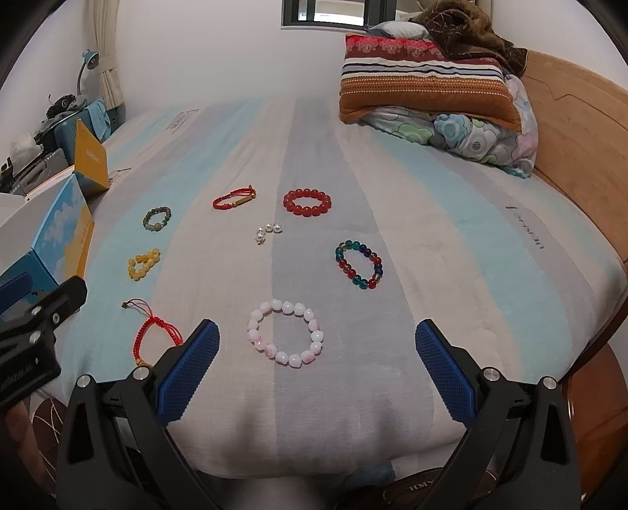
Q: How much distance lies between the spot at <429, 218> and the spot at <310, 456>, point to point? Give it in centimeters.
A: Roughly 37.0 cm.
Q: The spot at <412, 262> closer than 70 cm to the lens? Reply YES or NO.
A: YES.
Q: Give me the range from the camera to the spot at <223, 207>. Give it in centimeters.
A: Roughly 35.0 cm.
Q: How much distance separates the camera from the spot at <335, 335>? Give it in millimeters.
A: Roughly 224 mm.
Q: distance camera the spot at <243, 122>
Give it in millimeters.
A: Roughly 765 mm.
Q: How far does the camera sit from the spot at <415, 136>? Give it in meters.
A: Roughly 0.732 m.
